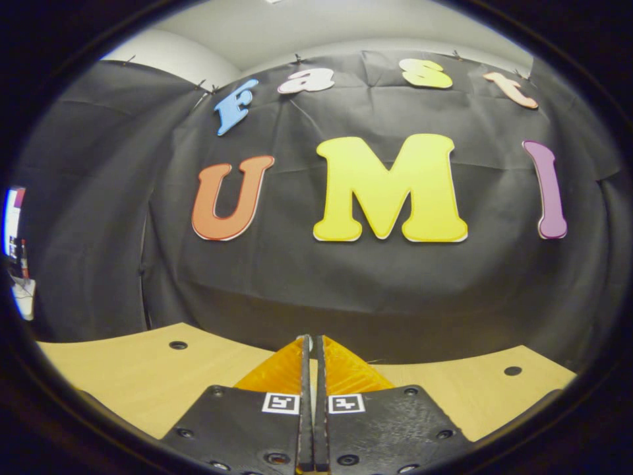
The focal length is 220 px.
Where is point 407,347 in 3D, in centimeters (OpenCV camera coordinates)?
(21.8, 29.5, 40.8)

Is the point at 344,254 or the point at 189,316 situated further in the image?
the point at 189,316

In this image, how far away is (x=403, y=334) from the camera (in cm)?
41.4

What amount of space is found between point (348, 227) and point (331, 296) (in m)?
0.186

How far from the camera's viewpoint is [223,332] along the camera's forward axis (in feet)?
1.793

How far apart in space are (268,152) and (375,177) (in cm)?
37.0

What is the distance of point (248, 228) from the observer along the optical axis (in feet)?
1.913

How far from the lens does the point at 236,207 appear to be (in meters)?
0.622

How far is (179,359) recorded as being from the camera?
353 millimetres

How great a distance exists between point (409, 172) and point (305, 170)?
0.281 meters

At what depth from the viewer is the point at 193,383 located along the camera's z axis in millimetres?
279

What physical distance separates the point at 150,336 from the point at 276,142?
0.812 metres

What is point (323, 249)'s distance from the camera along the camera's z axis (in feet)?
1.658

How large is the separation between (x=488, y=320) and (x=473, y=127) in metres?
0.593

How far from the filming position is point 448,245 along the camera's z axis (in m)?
0.402

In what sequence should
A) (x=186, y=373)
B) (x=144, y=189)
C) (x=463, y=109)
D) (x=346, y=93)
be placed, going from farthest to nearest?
1. (x=144, y=189)
2. (x=346, y=93)
3. (x=463, y=109)
4. (x=186, y=373)

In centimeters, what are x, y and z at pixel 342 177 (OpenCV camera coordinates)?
(6.7, -17.7, 52.5)

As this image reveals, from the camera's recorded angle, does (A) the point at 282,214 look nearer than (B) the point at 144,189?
Yes

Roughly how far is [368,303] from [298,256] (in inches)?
8.24

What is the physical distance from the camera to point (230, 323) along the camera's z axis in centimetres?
53.9

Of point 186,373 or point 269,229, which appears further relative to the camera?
point 269,229

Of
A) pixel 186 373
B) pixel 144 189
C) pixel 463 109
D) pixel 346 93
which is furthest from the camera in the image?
pixel 144 189

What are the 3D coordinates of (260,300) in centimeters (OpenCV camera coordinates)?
(-14.6, 18.3, 51.2)
